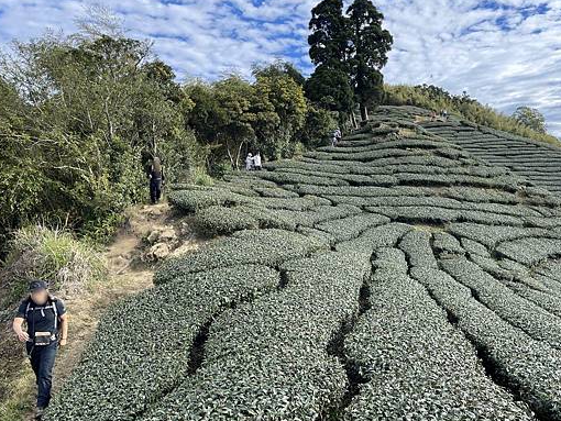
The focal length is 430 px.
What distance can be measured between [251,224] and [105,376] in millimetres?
7777

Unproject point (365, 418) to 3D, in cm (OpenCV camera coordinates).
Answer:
(111, 270, 548)

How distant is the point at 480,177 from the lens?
28207mm

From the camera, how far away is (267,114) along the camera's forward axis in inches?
1219

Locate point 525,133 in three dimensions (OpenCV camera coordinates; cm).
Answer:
(3042, -957, 5233)

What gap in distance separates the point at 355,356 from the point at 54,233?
30.4 ft

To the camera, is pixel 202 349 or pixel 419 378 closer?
pixel 419 378

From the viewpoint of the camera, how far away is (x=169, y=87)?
25.1 metres

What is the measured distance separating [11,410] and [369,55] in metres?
44.4

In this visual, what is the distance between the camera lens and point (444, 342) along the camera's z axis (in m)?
7.78

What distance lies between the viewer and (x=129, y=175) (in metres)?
15.6

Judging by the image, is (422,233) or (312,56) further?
(312,56)

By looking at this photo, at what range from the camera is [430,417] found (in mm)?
5340

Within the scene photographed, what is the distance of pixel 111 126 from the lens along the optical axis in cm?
1629

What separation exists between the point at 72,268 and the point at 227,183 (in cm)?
1286

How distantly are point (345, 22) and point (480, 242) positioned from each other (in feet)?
110

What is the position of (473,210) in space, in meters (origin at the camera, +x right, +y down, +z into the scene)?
(10.40, 0.00, 22.71)

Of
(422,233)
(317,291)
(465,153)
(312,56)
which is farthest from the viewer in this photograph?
(312,56)

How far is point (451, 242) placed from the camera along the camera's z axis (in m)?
17.4

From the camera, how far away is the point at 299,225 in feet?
54.3

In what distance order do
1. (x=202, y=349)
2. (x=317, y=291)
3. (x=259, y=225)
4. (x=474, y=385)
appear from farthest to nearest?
(x=259, y=225) > (x=317, y=291) > (x=202, y=349) > (x=474, y=385)

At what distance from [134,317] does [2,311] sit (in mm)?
4483

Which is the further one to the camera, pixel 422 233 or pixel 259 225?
pixel 422 233
